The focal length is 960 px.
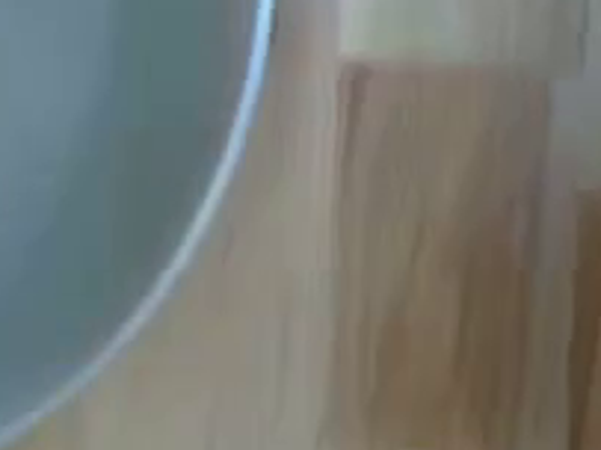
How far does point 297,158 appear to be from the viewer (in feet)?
0.586

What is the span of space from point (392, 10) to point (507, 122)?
0.093 feet

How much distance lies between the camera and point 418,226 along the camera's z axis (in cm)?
17.5

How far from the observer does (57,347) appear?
0.590 ft

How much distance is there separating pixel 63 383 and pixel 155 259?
0.026 meters

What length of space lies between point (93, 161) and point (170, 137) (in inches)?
0.58

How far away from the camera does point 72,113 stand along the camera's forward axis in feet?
0.606

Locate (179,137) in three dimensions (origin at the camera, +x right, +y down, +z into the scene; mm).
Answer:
(-20, -15, 180)

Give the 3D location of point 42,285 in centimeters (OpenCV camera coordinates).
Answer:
(-4.5, 1.1, 18.4)

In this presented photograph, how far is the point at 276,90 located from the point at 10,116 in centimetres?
4.7

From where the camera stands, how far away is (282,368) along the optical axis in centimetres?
17.9

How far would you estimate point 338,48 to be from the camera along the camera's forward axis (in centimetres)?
17.8

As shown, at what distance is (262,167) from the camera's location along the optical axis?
0.180 metres

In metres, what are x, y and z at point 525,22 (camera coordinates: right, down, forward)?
(0.040, -0.036, 0.172)

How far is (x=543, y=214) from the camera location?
0.171 meters

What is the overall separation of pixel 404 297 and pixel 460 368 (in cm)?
1.7

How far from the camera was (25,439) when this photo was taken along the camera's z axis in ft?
0.611
